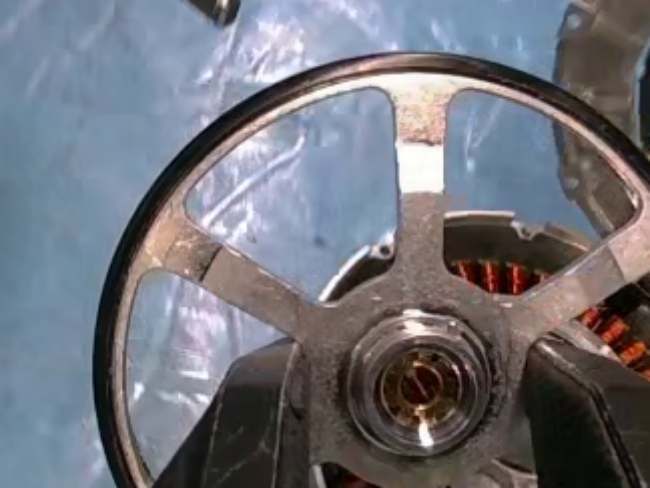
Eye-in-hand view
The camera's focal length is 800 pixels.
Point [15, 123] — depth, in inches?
Depth: 8.1 inches.
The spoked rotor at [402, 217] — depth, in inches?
Depth: 3.8 inches.
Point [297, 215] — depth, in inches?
Depth: 8.2 inches.
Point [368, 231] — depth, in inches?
Depth: 8.2 inches.
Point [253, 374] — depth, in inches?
Depth: 3.4 inches.
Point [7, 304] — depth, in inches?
Depth: 7.1 inches.
